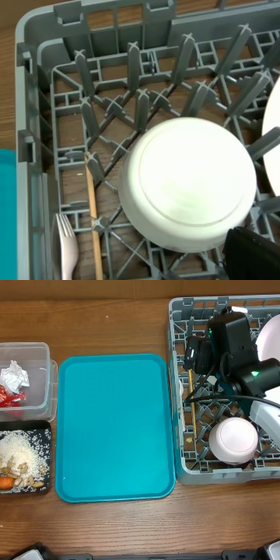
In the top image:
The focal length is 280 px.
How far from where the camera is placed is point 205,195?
0.221 m

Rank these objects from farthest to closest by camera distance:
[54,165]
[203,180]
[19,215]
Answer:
[54,165], [203,180], [19,215]

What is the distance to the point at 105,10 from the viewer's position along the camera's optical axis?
0.988 feet

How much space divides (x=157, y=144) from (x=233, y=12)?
0.191 metres

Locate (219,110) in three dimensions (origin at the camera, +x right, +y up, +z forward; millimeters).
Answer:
(88, 33, 336)

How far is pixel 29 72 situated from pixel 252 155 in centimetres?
23.5

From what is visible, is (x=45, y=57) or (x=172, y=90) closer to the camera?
(x=45, y=57)

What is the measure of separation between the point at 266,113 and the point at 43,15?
0.789 feet

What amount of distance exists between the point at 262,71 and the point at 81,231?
0.898 feet

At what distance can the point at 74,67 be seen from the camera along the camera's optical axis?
0.348m

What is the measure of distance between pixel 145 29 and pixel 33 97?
150mm

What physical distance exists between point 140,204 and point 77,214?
3.89 inches

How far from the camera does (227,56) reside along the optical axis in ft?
1.036

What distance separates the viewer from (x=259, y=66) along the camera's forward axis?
0.349 metres

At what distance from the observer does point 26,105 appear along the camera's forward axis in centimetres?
23.9

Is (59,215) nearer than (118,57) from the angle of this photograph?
Yes

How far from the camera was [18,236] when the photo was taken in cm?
19.8

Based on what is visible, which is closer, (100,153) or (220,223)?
(220,223)

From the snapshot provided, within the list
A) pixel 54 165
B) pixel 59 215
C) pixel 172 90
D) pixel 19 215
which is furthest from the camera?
pixel 172 90

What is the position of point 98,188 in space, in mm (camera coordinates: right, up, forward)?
(-47, -54, 312)

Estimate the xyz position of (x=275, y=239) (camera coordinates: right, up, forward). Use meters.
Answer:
(0.131, -0.097, 0.300)

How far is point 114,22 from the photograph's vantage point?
30.1cm

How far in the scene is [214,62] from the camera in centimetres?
36.3
